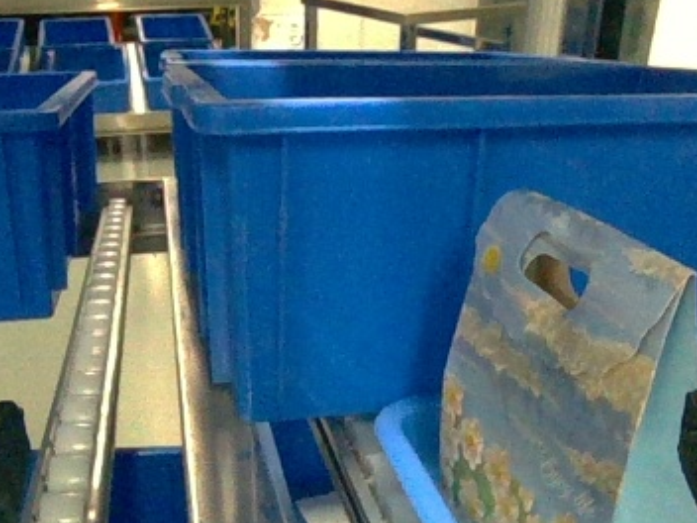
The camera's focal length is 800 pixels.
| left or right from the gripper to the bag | Right |
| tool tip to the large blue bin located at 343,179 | 294 mm |
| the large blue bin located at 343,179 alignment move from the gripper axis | Right by 17 mm; down by 103 mm |
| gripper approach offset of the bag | 136 mm |
